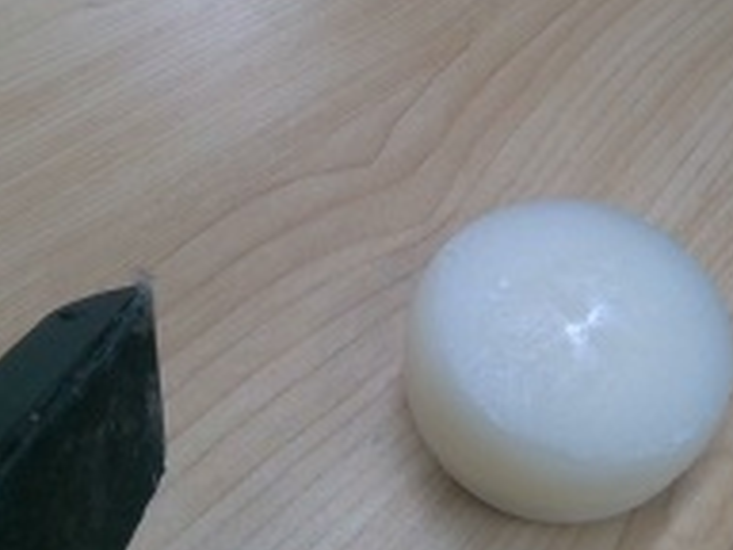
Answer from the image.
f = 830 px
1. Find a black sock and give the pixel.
I don't see any black sock in this image.
